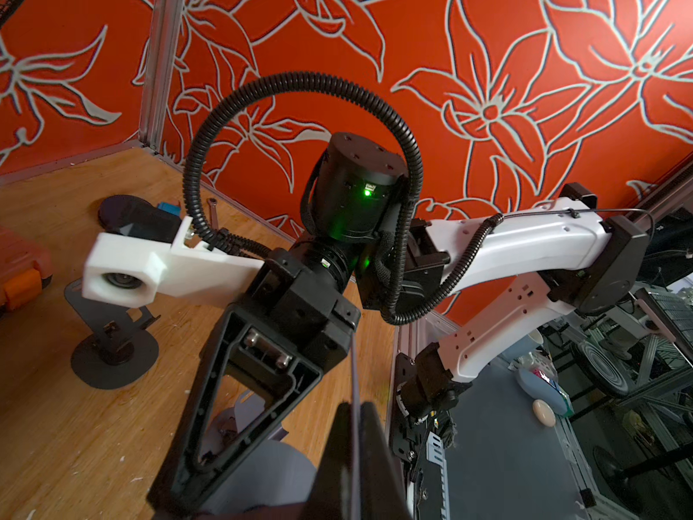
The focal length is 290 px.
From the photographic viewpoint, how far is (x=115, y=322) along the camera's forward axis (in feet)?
1.140

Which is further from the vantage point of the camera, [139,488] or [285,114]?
[285,114]

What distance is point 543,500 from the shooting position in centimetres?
58.0

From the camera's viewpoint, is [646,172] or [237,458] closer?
[237,458]

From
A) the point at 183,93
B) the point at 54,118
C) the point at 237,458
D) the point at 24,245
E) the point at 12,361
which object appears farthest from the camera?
the point at 183,93

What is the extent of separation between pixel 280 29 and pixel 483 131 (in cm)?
44.9

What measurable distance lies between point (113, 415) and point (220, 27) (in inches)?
25.90

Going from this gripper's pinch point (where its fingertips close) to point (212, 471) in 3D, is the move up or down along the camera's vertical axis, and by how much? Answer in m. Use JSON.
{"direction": "down", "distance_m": 0.037}

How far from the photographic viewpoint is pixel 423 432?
0.537 metres

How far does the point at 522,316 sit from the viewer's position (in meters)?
0.393

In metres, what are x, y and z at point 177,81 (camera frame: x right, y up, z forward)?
(-0.382, 0.380, 0.665)

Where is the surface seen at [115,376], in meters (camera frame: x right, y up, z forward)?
(-0.285, -0.135, 0.375)

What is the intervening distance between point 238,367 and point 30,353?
0.356m

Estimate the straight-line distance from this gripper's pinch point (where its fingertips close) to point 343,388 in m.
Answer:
0.458

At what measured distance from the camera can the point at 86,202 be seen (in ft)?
1.689

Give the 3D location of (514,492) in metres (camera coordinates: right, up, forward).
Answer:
(0.324, -0.418, 0.559)

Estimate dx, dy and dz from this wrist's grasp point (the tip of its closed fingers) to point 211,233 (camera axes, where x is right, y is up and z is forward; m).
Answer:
(-0.088, 0.064, 0.090)

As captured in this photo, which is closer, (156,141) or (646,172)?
(646,172)

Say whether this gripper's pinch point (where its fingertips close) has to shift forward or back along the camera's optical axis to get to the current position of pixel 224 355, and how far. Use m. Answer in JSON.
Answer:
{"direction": "forward", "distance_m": 0.060}

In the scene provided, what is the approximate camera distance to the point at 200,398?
14.2 cm

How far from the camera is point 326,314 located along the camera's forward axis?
17.3cm

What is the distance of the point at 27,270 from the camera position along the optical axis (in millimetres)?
361

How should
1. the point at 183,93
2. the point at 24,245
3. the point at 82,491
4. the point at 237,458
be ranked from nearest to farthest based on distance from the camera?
the point at 237,458, the point at 82,491, the point at 24,245, the point at 183,93

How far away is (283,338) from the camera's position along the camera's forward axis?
0.173m

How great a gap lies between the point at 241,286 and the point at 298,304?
47 millimetres

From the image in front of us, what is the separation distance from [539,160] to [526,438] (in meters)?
0.589

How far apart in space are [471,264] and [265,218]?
642mm
